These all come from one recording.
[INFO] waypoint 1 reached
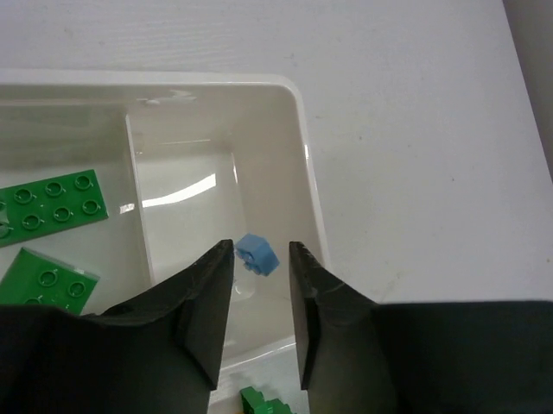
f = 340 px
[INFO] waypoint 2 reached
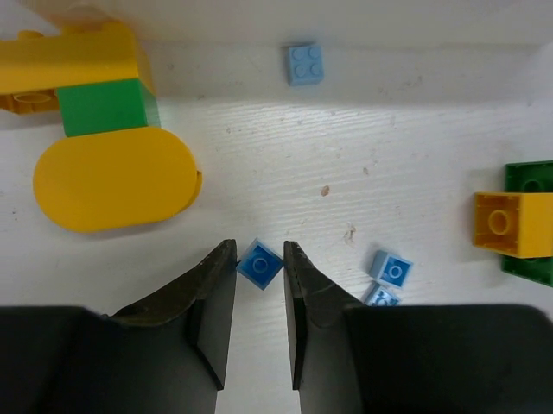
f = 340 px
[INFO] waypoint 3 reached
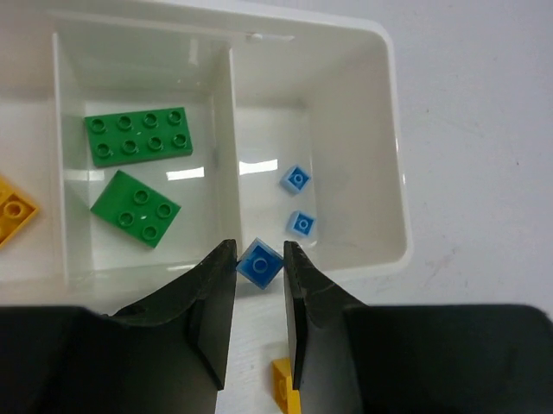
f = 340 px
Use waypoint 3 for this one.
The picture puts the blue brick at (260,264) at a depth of fifteen centimetres.
